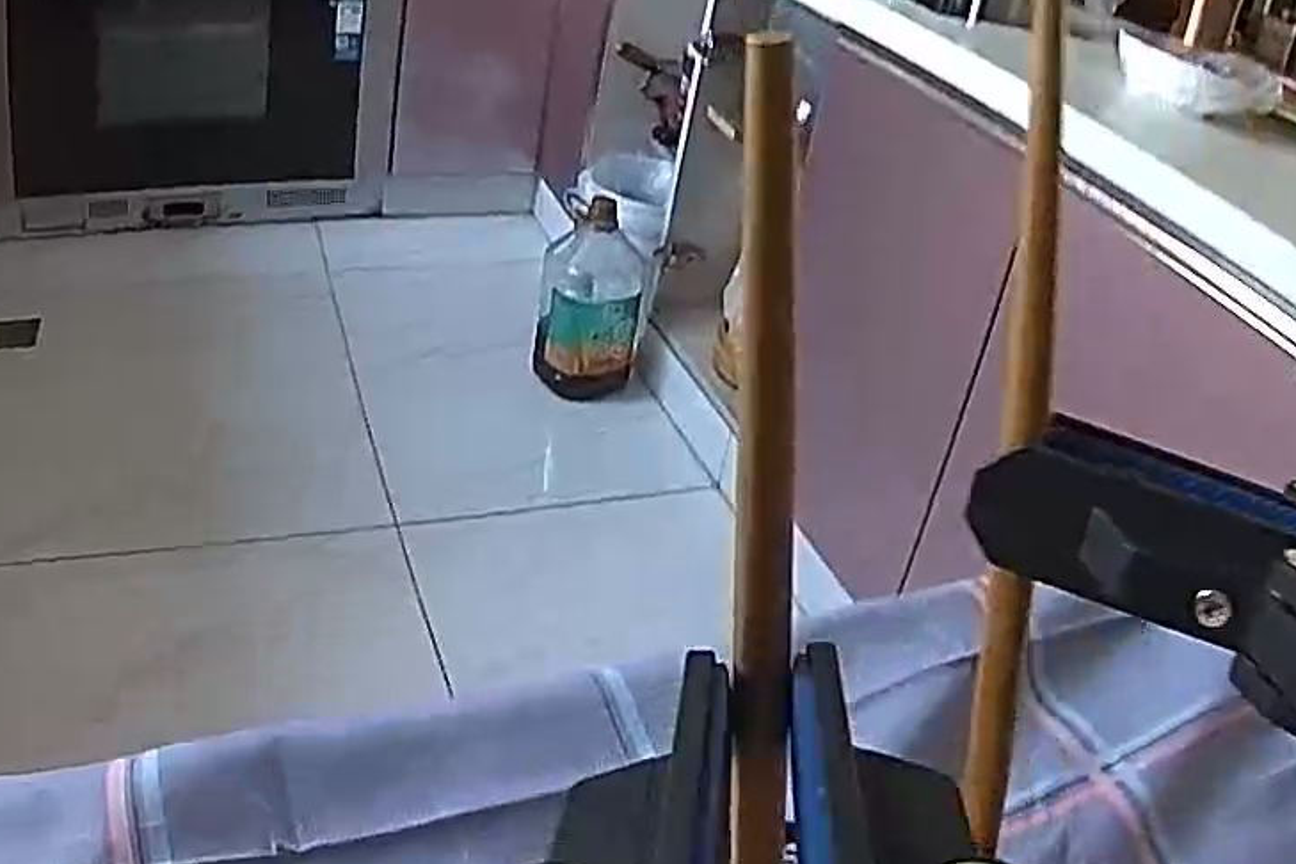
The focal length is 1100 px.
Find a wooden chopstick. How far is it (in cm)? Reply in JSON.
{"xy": [1033, 370], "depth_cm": 17.2}
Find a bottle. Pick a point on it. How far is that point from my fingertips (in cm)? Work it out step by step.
Where the fingertips would meet: pixel (750, 687), depth ~ 13.1 cm
Bottle: pixel (589, 299), depth ~ 179.0 cm
Forward = object depth - fingertip depth = 179.0 - 13.1 = 165.9 cm
Right of the fingertips ~ -26.9 cm
Down from the fingertips ~ -20.4 cm
Total distance = sqrt(forward**2 + right**2 + down**2) = sqrt(165.9**2 + (-26.9)**2 + (-20.4)**2) = 169.3 cm
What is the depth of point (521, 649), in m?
1.373
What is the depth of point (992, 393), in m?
1.100
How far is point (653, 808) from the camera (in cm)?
9.5
